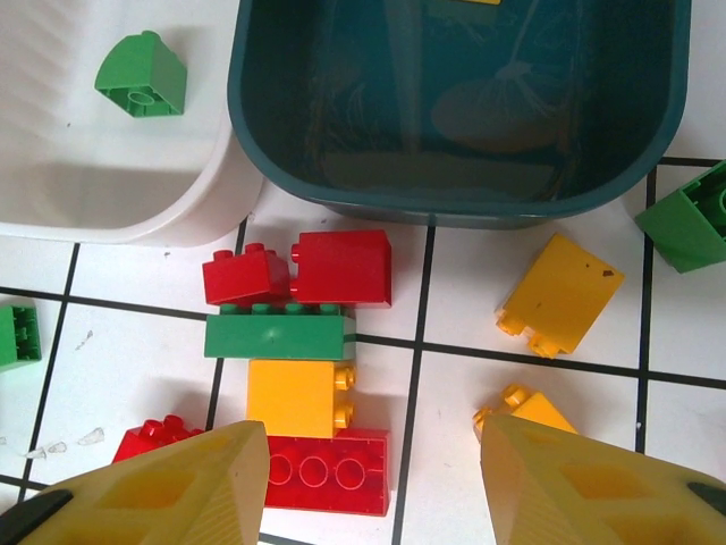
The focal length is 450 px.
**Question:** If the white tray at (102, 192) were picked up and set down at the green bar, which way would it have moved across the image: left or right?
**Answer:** right

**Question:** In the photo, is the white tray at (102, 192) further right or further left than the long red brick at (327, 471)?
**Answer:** left

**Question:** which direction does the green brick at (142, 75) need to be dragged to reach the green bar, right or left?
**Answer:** right

